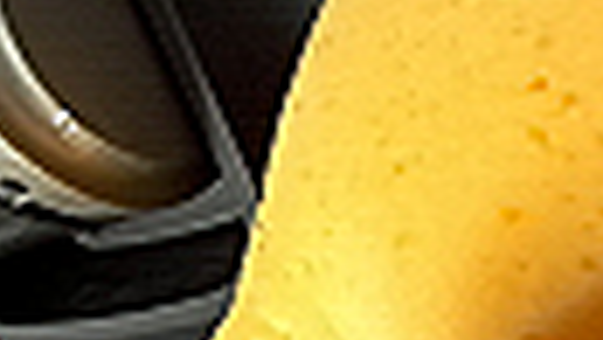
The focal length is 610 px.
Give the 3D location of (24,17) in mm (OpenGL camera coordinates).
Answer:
(-73, 40, -164)

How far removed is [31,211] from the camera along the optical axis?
18.6 cm

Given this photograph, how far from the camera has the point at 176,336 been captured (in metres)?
0.264

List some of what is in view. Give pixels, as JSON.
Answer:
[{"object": "orange sponge", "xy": [557, 149]}]

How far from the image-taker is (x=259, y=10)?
0.196m

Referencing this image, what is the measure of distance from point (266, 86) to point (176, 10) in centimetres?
3.7

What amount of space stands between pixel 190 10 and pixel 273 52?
0.095 ft

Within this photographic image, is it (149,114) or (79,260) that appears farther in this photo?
(79,260)

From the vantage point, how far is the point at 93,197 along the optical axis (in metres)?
0.181

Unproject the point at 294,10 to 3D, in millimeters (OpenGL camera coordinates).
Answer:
(-2, 52, -199)

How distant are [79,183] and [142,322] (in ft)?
0.296

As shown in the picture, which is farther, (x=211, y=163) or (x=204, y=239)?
(x=204, y=239)

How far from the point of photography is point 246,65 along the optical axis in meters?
0.196

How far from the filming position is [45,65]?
0.545ft

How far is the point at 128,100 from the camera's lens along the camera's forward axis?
18.5 centimetres

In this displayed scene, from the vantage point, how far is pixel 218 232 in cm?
28.8

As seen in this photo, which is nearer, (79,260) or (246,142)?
(246,142)

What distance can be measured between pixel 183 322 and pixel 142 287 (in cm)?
4.3
